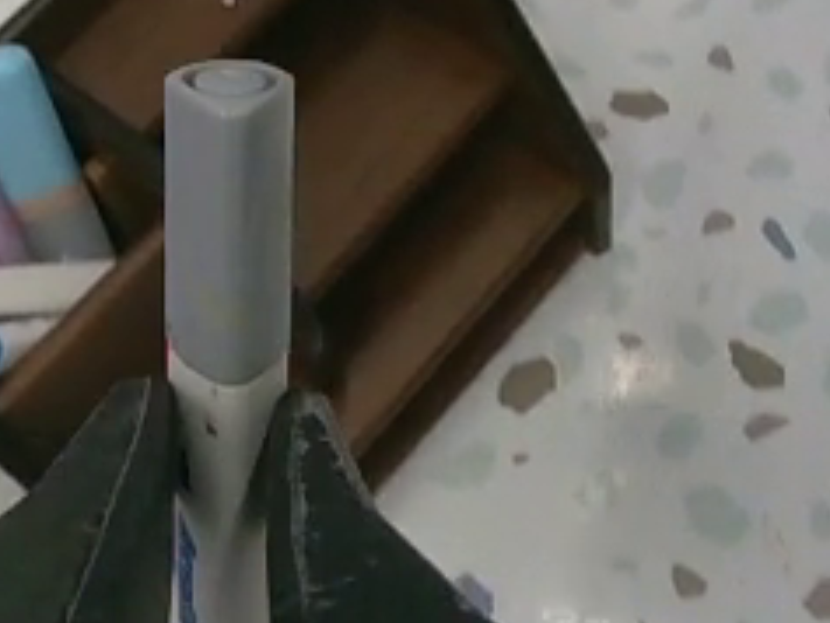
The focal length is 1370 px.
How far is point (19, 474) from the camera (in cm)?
33.1
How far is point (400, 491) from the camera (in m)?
0.430
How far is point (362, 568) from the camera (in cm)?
9.4
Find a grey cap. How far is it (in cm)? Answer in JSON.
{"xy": [225, 113], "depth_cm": 13.5}
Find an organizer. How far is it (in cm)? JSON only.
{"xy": [453, 194], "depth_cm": 42.8}
